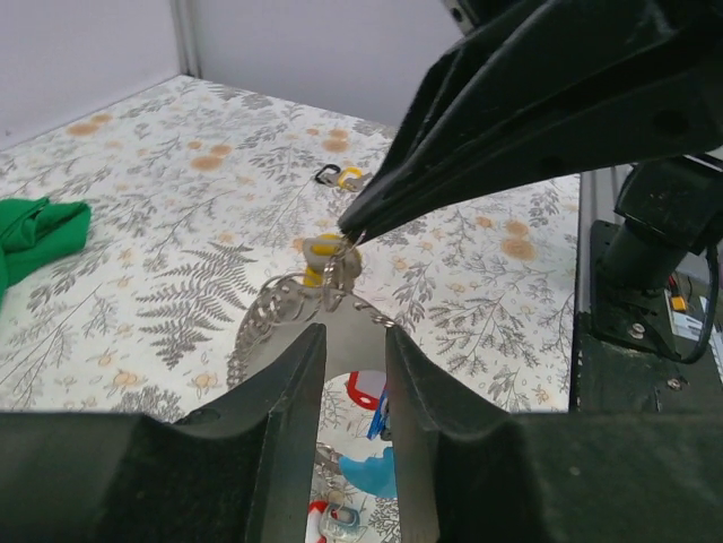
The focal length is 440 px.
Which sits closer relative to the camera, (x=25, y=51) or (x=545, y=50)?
(x=545, y=50)

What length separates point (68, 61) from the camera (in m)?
0.62

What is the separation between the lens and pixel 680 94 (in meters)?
0.10

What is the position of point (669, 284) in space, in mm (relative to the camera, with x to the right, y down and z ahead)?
(328, 8, 467)

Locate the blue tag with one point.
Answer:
(379, 468)

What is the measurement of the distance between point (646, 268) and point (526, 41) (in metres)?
0.39

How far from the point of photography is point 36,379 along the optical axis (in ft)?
1.05

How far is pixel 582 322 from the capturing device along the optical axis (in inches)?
16.20

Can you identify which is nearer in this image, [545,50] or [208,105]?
[545,50]

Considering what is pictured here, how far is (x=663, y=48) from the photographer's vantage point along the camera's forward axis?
3.87 inches

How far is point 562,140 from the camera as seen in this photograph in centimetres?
12.0

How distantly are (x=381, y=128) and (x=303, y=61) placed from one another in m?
0.20

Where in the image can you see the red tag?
[364,390]

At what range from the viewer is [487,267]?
1.515ft

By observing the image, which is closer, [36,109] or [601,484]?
[601,484]

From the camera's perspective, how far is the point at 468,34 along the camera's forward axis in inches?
6.03

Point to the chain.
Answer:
[269,318]

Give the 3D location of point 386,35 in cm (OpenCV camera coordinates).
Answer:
(3.5, -37.5, 67.8)

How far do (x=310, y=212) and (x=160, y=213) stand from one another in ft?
0.54

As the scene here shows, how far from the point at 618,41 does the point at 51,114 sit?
2.451ft
